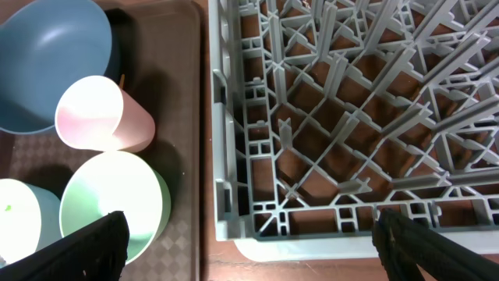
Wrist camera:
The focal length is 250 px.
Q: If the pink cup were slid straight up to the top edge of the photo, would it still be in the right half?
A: no
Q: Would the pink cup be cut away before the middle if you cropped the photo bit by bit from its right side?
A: no
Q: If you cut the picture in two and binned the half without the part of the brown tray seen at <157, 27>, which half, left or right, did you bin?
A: right
